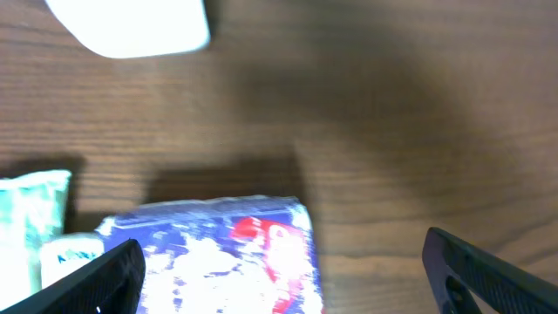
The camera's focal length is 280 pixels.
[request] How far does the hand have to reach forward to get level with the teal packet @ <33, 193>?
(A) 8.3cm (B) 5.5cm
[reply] A
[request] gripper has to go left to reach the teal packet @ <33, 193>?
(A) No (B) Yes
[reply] B
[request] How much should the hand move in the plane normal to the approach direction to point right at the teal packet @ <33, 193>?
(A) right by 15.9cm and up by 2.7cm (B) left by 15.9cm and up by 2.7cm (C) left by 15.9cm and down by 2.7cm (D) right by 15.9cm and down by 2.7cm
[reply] C
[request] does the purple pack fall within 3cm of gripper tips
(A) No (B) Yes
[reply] A
